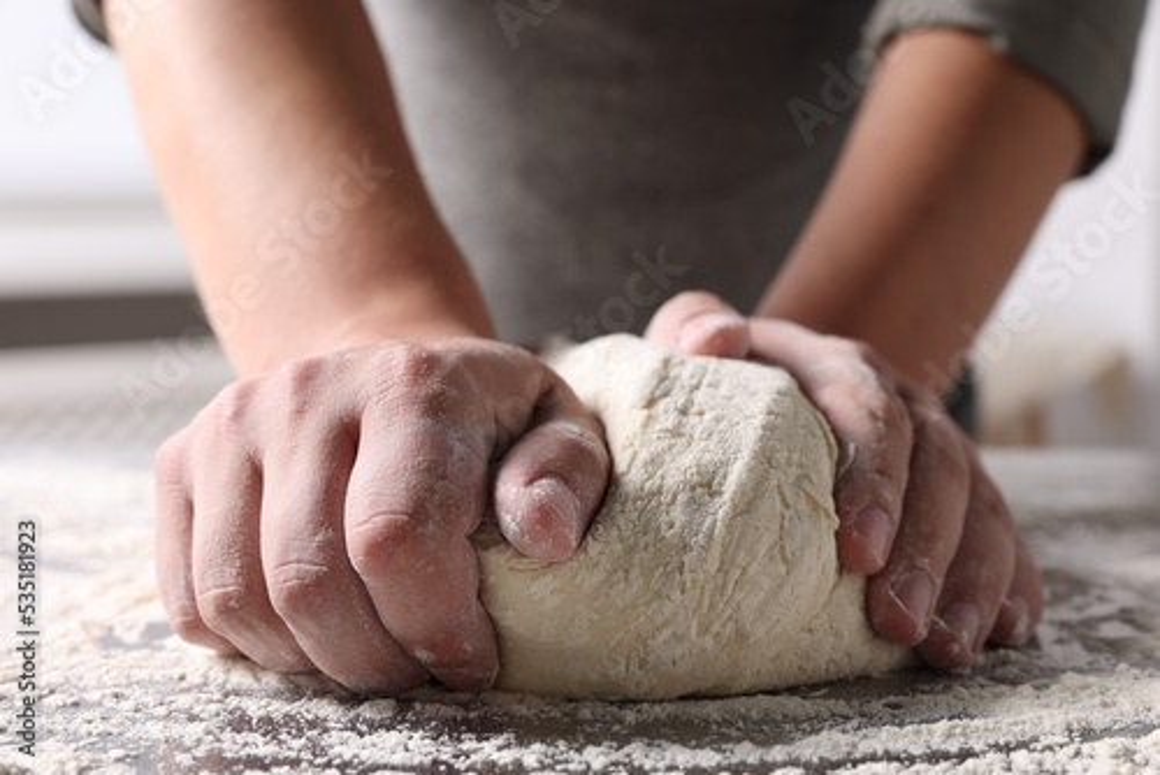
- Estimate the distance from the camera to the white dough.
- 518 mm.
